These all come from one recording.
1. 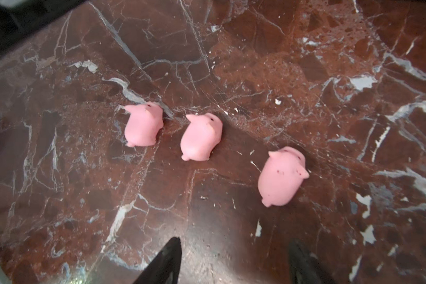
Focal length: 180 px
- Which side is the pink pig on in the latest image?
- right
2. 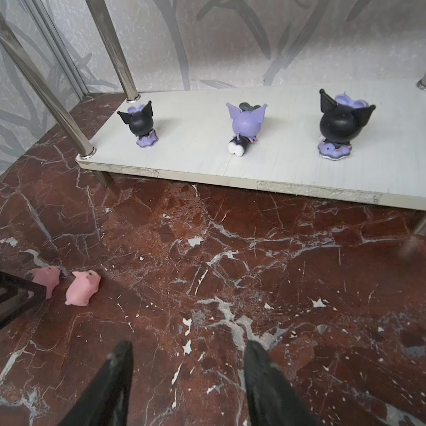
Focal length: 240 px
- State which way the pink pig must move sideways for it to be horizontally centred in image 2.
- right
